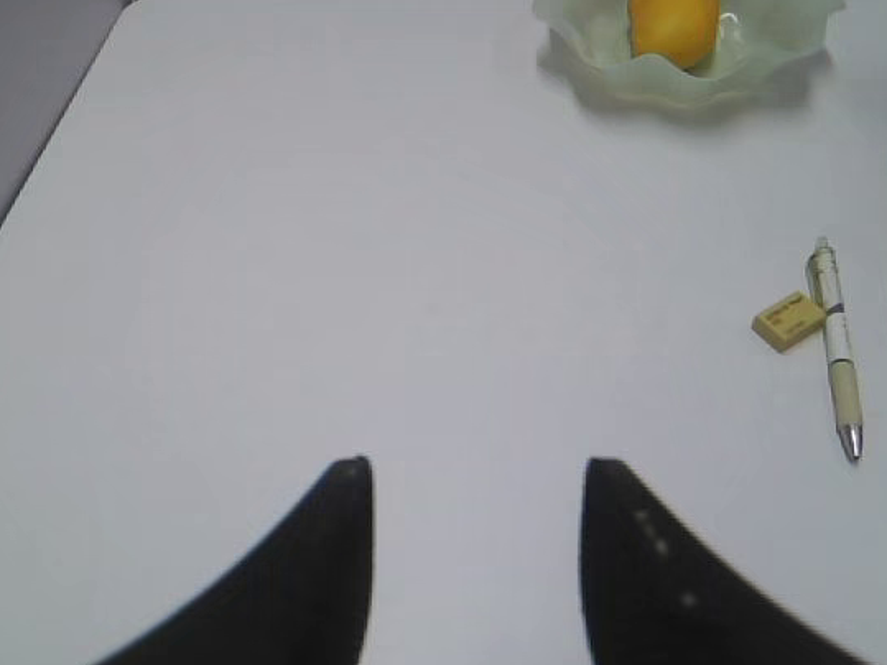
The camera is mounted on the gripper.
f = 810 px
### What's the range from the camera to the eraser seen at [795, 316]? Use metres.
0.429 m

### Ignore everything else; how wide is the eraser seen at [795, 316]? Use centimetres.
2.3 cm

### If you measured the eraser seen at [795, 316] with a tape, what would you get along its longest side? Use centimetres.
3.4 cm

